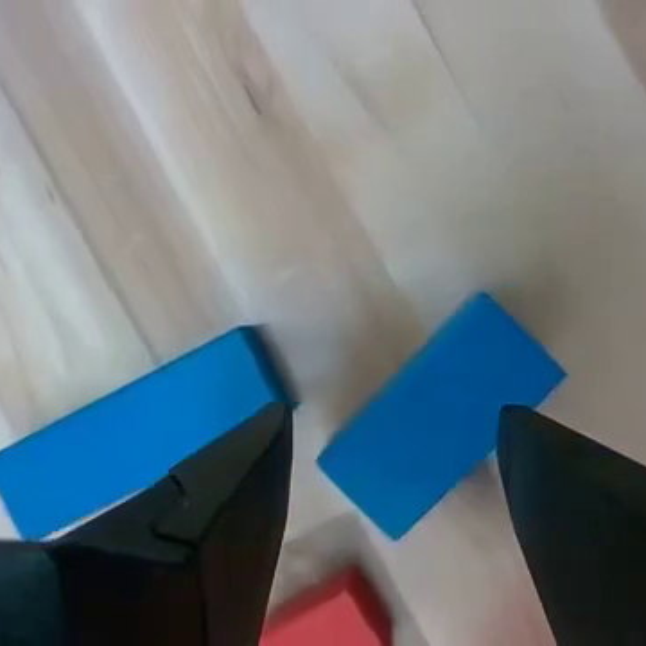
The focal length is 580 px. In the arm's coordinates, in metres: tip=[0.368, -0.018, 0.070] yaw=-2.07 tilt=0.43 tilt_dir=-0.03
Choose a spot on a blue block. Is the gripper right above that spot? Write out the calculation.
Blue block: at (415, 442)
Going straight down, the gripper lands at: (415, 410)
Gap right in the image ≈ -0.001 m
Gap up in the image ≈ -0.007 m
Image right, in the arm's axes = (cos(yaw), sin(yaw)) = (cos(-2.07), sin(-2.07)) = (-0.479, -0.878)
Image up, in the arm's axes = (-sin(yaw), cos(yaw)) = (0.878, -0.479)
Move = gap right · image right + gap up · image up = -0.001 · (-0.479, -0.878) + (-0.007) · (0.878, -0.479) = (-0.006, 0.004) m
New position = tip + move = (0.368, -0.018) + (-0.006, 0.004) = (0.362, -0.014) m
Length of the move = √((-0.006)² + 0.004²) = 0.007 m
Lined up (within 0.02 m)? 0.007 < 0.02, so yes
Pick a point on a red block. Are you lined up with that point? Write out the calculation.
Red block: at (334, 618)
Going straight down, the gripper lands at: (415, 410)
Gap right in the image ≈ -0.024 m
Gap up in the image ≈ -0.060 m
Image right, in the arm's axes = (cos(yaw), sin(yaw)) = (cos(-2.07), sin(-2.07)) = (-0.479, -0.878)
Image up, in the arm's axes = (-sin(yaw), cos(yaw)) = (0.878, -0.479)
Move = gap right · image right + gap up · image up = -0.024 · (-0.479, -0.878) + (-0.060) · (0.878, -0.479) = (-0.041, 0.050) m
New position = tip + move = (0.368, -0.018) + (-0.041, 0.050) = (0.327, 0.032) m
Length of the move = √((-0.041)² + 0.050²) = 0.065 m
Lined up (within 0.02 m)? 0.065 ≥ 0.02, so no
